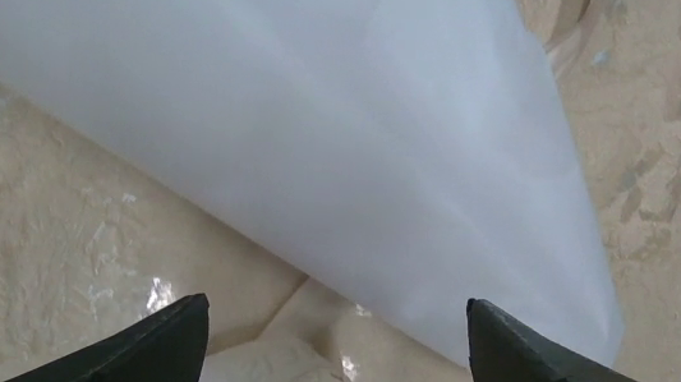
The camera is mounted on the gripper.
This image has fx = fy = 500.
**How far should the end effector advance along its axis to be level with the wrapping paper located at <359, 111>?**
1.6in

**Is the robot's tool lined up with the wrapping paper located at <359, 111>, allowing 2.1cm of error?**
No

